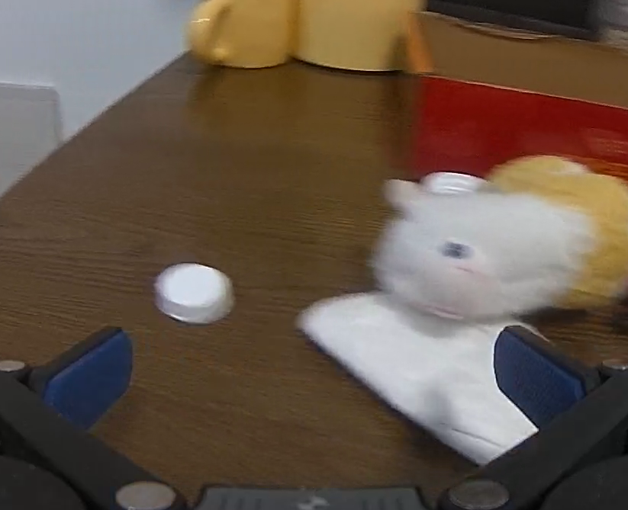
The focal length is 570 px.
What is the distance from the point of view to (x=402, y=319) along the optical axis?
0.23 m

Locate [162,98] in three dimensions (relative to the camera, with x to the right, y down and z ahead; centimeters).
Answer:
(-13.0, -13.1, 46.0)

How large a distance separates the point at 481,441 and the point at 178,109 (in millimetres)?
356

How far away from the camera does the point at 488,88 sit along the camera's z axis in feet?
1.04

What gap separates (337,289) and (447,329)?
60 mm

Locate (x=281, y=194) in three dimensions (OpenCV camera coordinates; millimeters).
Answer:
(-19, -36, 336)

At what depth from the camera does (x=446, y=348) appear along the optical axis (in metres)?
0.22

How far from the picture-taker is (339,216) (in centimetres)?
32.0

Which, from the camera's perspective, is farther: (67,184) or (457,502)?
(67,184)

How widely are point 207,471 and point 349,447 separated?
4.9 centimetres

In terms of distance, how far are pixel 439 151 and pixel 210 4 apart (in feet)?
0.91

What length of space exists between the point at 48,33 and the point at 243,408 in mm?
891

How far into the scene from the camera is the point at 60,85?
90.2 centimetres

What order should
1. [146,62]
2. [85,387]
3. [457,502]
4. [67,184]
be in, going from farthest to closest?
[146,62], [67,184], [85,387], [457,502]

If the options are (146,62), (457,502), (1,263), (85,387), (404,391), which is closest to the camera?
(457,502)

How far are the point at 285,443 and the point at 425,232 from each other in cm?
9.4

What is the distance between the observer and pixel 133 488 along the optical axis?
64 mm

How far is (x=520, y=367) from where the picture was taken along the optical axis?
0.425 ft

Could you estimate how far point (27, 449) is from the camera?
73 millimetres

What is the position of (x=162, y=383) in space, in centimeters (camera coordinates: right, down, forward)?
(-5.7, 5.0, 20.9)

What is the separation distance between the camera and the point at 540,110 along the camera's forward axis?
1.048ft

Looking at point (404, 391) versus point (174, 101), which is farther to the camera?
point (174, 101)

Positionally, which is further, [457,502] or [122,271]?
[122,271]
